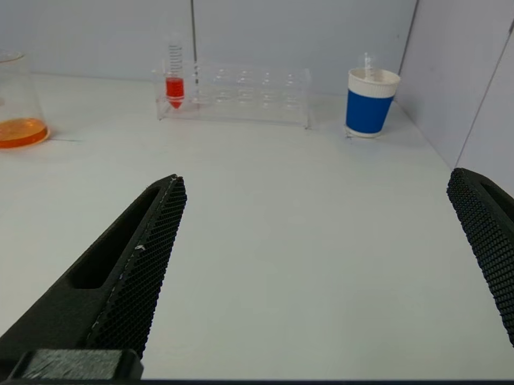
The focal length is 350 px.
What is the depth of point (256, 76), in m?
0.68
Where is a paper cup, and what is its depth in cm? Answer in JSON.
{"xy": [371, 91], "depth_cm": 49.6}
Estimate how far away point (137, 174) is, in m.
0.41
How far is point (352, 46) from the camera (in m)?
0.66
